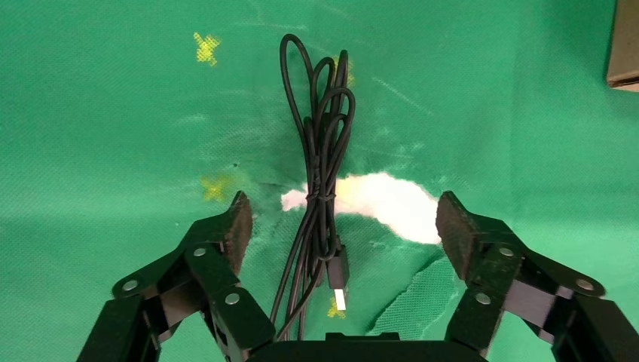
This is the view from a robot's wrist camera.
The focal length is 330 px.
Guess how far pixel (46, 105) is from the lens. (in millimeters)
Approx. 150 mm

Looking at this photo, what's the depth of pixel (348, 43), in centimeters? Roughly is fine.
Approx. 16 cm

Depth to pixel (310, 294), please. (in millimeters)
Approx. 166 mm

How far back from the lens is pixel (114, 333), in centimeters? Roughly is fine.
Approx. 7 cm

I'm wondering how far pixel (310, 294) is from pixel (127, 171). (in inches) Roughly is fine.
Approx. 4 in

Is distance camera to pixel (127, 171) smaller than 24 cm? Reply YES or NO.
YES

